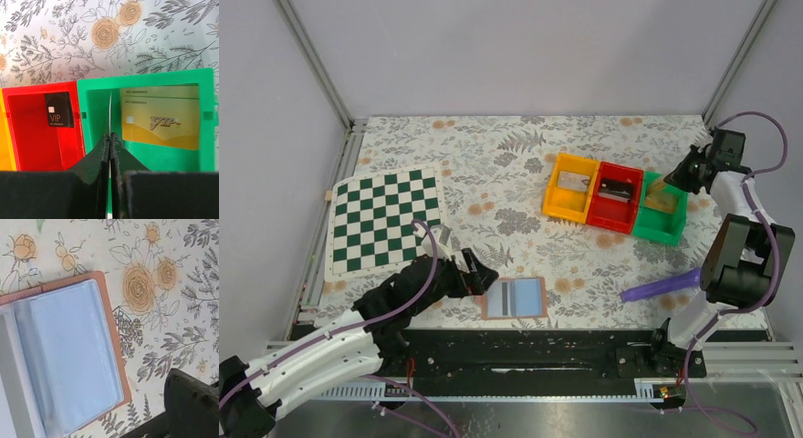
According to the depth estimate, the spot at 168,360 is 376 millimeters from the camera.
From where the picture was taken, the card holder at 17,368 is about 254 millimeters away.
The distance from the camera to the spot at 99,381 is 298 millimeters.
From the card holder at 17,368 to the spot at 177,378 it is 138 millimeters.
